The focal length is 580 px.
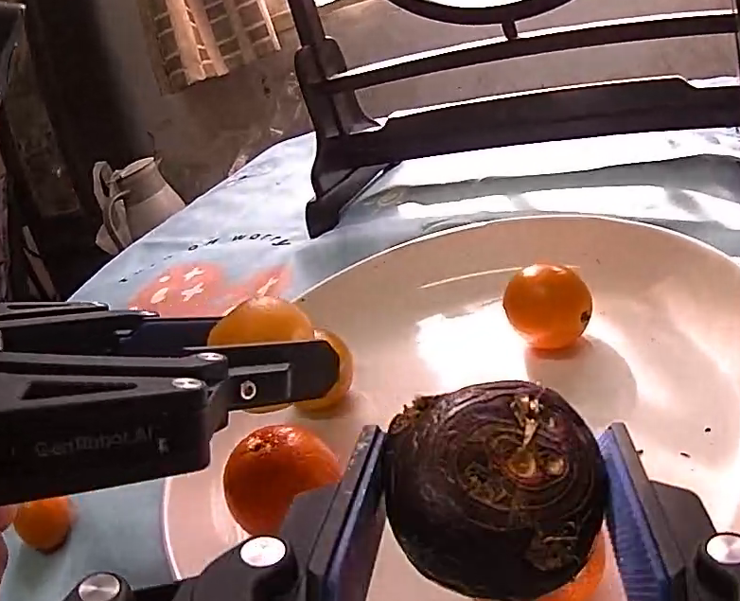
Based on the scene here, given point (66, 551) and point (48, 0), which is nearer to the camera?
point (66, 551)

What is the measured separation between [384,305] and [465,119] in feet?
0.67

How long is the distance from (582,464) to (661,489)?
18 millimetres

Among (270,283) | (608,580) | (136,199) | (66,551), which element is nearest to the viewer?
(608,580)

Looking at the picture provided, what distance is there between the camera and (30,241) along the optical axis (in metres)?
1.81

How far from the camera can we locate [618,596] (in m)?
0.14

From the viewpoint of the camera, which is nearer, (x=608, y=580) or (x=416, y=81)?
(x=608, y=580)

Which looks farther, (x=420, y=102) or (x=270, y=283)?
(x=420, y=102)

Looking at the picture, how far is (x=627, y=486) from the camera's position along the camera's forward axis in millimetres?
87

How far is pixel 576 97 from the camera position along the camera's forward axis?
15.45 inches

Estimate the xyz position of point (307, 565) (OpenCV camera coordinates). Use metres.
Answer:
(-0.011, 0.038, 0.078)

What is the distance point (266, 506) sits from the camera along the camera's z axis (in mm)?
193

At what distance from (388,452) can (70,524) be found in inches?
9.95

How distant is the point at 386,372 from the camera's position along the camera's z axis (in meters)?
0.28

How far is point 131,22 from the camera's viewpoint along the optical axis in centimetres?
135.7

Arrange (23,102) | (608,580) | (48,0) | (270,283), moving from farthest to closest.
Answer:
(23,102), (48,0), (270,283), (608,580)

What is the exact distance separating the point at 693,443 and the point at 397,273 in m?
0.18

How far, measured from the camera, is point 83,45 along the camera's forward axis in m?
1.38

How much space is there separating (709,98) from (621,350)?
0.769 ft

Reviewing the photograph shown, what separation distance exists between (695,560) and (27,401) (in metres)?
0.12

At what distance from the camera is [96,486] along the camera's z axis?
0.10m

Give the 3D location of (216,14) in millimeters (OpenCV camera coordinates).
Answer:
(-353, -591, 1104)

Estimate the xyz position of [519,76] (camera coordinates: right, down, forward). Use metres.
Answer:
(0.262, -0.416, 0.994)
